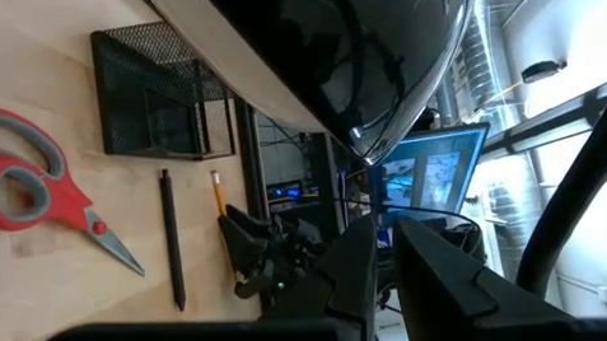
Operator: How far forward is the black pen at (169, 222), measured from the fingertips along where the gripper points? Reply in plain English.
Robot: About 10.7 in.
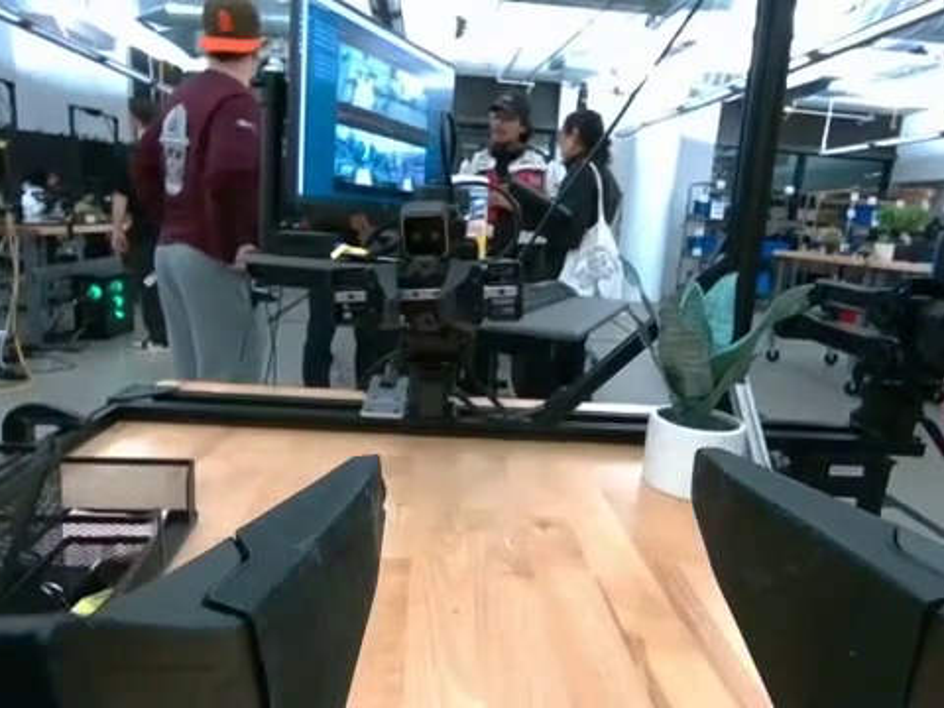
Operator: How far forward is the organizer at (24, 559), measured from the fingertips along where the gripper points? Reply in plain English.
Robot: About 8.1 in.
